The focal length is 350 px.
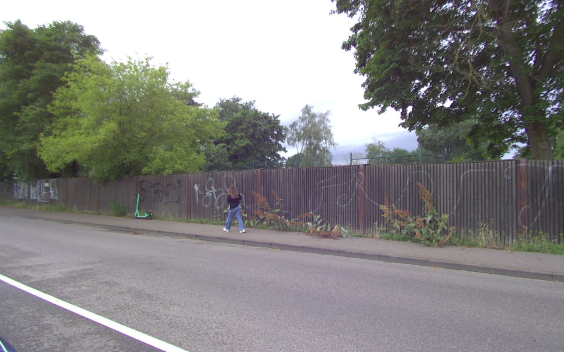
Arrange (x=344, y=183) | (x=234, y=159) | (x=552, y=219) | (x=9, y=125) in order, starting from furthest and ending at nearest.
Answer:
(x=234, y=159) > (x=9, y=125) > (x=344, y=183) > (x=552, y=219)

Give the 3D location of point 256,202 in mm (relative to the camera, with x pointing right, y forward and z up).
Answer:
(-882, 12413, -907)

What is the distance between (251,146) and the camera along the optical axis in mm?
63554

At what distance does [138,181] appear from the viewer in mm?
17589

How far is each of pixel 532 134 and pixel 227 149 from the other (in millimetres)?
56432

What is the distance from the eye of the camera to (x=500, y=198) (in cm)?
842

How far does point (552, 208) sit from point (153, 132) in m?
18.1

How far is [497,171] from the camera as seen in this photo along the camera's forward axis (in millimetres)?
8427

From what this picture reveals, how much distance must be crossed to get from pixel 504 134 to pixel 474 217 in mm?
12438

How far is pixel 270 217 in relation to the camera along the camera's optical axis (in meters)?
11.0

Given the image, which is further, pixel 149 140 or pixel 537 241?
pixel 149 140

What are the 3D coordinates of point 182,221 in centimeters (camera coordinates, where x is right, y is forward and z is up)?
(-429, 1512, -191)

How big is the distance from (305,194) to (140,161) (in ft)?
30.7

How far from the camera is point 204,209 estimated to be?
1453 centimetres

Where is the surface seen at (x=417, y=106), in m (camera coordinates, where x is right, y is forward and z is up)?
(6.32, 16.33, 3.13)

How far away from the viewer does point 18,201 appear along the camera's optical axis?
28.4 metres

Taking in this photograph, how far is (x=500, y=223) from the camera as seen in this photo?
8.39 meters

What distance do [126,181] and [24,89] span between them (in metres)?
9.01

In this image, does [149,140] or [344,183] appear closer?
[344,183]

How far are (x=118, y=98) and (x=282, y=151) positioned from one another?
53.6 meters

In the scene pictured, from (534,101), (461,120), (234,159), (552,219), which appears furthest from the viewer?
(234,159)

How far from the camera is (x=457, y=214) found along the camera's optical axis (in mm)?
8964

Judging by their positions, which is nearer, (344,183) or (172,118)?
(344,183)
